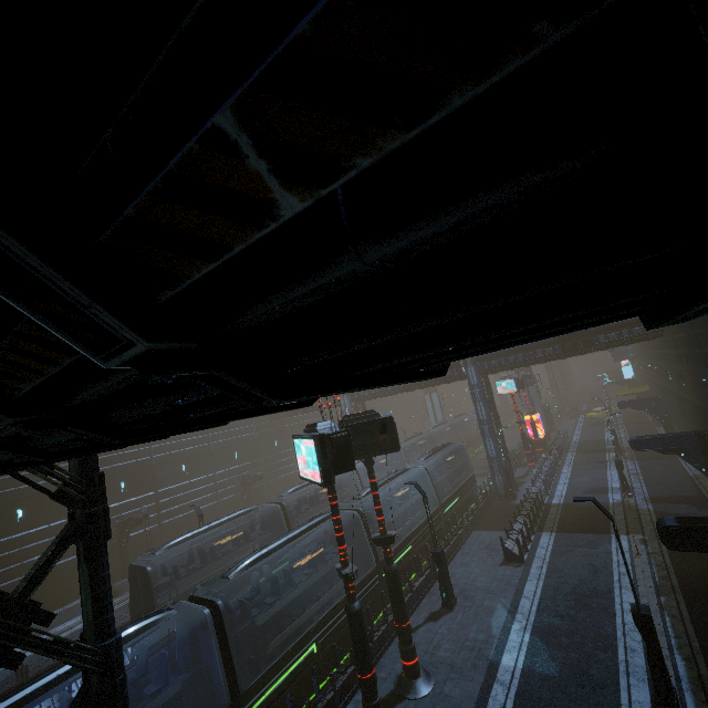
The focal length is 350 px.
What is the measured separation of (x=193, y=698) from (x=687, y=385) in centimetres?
3013

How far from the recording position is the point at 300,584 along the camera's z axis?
1460 centimetres

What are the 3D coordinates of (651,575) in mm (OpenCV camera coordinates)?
(13064, 9756, 15570)

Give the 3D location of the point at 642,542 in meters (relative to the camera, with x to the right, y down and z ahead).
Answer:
(14.91, 9.76, 18.31)

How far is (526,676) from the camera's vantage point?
38.8 feet

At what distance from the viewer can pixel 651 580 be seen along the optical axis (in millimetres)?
15281

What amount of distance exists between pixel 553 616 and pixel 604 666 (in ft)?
9.13

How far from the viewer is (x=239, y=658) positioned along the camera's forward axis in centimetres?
1311

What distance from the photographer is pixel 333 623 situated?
1443cm

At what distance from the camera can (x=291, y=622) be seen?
45.8 feet

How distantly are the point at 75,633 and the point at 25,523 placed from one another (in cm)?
910

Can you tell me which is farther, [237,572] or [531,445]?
[531,445]

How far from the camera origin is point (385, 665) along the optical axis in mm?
13625

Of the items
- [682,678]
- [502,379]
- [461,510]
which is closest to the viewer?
[682,678]

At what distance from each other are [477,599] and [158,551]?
50.0ft

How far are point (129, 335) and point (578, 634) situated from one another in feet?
60.5

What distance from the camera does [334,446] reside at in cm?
1059

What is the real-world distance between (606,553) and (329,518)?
46.9 feet

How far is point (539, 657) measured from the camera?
12.5m

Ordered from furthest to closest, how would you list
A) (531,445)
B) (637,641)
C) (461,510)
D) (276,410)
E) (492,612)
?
(531,445), (461,510), (492,612), (637,641), (276,410)

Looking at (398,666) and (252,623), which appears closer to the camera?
(252,623)

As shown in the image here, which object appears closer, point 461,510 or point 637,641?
point 637,641

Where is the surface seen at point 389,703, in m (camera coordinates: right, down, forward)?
(1.21, 11.75, 11.91)
